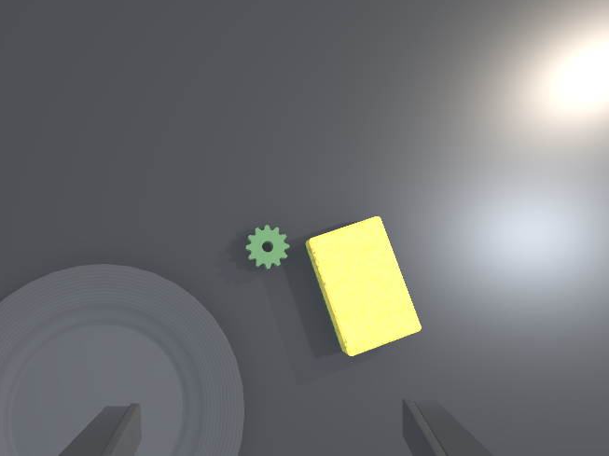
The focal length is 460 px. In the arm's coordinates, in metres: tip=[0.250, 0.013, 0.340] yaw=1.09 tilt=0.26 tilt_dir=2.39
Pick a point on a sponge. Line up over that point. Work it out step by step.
Sponge: at (362, 286)
Spot straight below the gripper: (247, 323)
Offset right in the image ≈ 0.094 m
Offset up in the image ≈ 0.030 m
Image right, in the arm's axes = (cos(yaw), sin(yaw)) = (cos(1.09), sin(1.09)) = (0.462, 0.887)
Image up, in the arm's axes = (-sin(yaw), cos(yaw)) = (-0.887, 0.462)
Move = offset right · image right + offset up · image up = 0.094 · (0.462, 0.887) + 0.030 · (-0.887, 0.462) = (0.017, 0.097) m
Goal = tip + move = (0.250, 0.013) + (0.017, 0.097) = (0.267, 0.110) m
Length of the move = √(0.017² + 0.097²) = 0.098 m
Already lined up (within 0.02 m)? 0.098 ≥ 0.02, so no
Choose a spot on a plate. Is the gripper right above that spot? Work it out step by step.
Plate: at (90, 366)
Spot straight below the gripper: (247, 323)
Offset right in the image ≈ -0.126 m
Offset up in the image ≈ -0.031 m
Image right, in the arm's axes = (cos(yaw), sin(yaw)) = (cos(1.09), sin(1.09)) = (0.462, 0.887)
Image up, in the arm's axes = (-sin(yaw), cos(yaw)) = (-0.887, 0.462)
Move = offset right · image right + offset up · image up = -0.126 · (0.462, 0.887) + (-0.031) · (-0.887, 0.462) = (-0.031, -0.126) m
Goal = tip + move = (0.250, 0.013) + (-0.031, -0.126) = (0.219, -0.113) m
Length of the move = √((-0.031)² + (-0.126)²) = 0.130 m
Lined up (within 0.02 m)? 0.130 ≥ 0.02, so no
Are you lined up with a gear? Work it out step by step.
Gear: at (272, 241)
Spot straight below the gripper: (247, 323)
Offset right in the image ≈ 0.022 m
Offset up in the image ≈ 0.069 m
Image right, in the arm's axes = (cos(yaw), sin(yaw)) = (cos(1.09), sin(1.09)) = (0.462, 0.887)
Image up, in the arm's axes = (-sin(yaw), cos(yaw)) = (-0.887, 0.462)
Move = offset right · image right + offset up · image up = 0.022 · (0.462, 0.887) + 0.069 · (-0.887, 0.462) = (-0.051, 0.051) m
Goal = tip + move = (0.250, 0.013) + (-0.051, 0.051) = (0.199, 0.064) m
Length of the move = √((-0.051)² + 0.051²) = 0.072 m
Lined up (within 0.02 m)? 0.072 ≥ 0.02, so no
